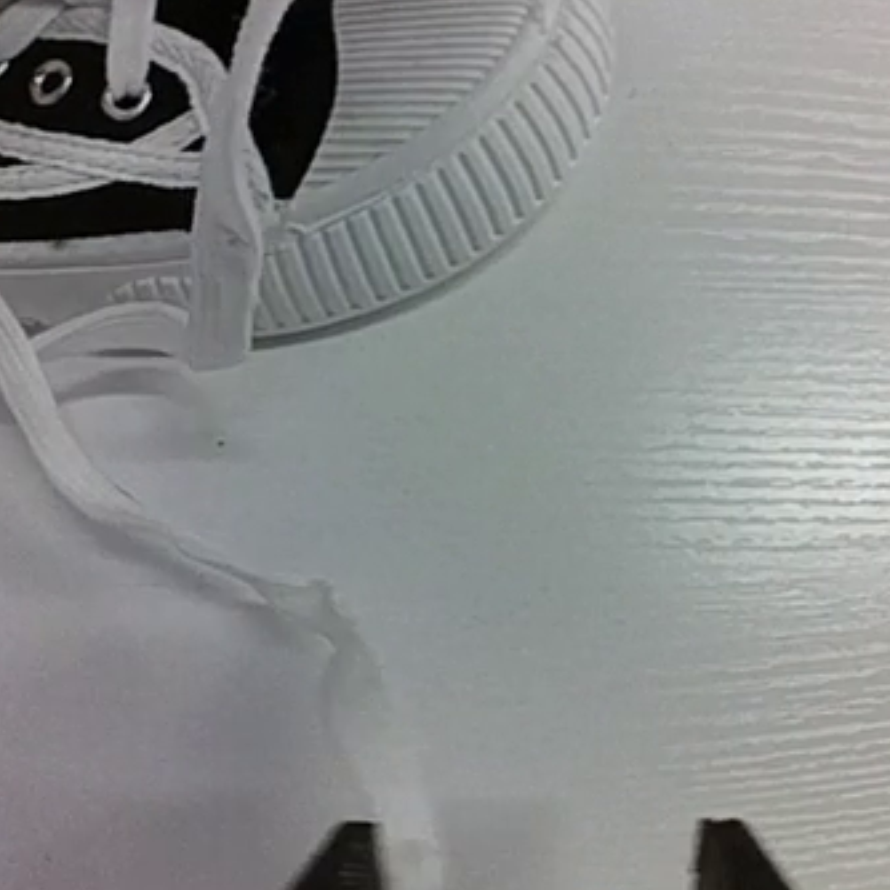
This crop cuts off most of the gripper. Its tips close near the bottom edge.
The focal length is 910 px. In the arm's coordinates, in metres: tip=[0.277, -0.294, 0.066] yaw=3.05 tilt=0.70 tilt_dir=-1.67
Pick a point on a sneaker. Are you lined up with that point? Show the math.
Sneaker: at (185, 113)
Spot straight below the gripper: (544, 780)
Error right in the picture ≈ -0.059 m
Error up in the picture ≈ 0.108 m
Picture right, in the arm's axes = (cos(yaw), sin(yaw)) = (cos(3.05), sin(3.05)) = (-0.996, 0.091)
Picture up, in the arm's axes = (-sin(yaw), cos(yaw)) = (-0.091, -0.996)
Move = error right × picture right + error up × picture up = -0.059 × (-0.996, 0.091) + 0.108 × (-0.091, -0.996) = (0.049, -0.113) m
Target = tip + move = (0.277, -0.294) + (0.049, -0.113) = (0.326, -0.407) m
Distance to move = √(0.049² + (-0.113)²) = 0.123 m
Lined up (within 0.02 m)? 0.123 ≥ 0.02, so no
